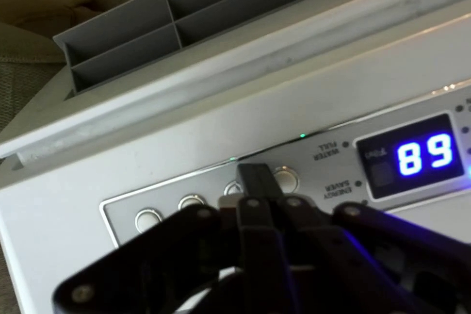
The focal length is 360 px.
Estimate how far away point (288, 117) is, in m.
0.17
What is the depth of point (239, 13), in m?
0.22
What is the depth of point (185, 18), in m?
0.23
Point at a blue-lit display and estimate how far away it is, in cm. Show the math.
Location: (409, 156)
Opposite edges: (401, 127), (419, 187)
Span in pixels = √((419 - 401)² + (187 - 127)²) = 63 px
Physical span ≈ 3.0 cm
Depth = focal length · physical span / span in pixels = 360 · 3.0 / 63 = 17.1 cm
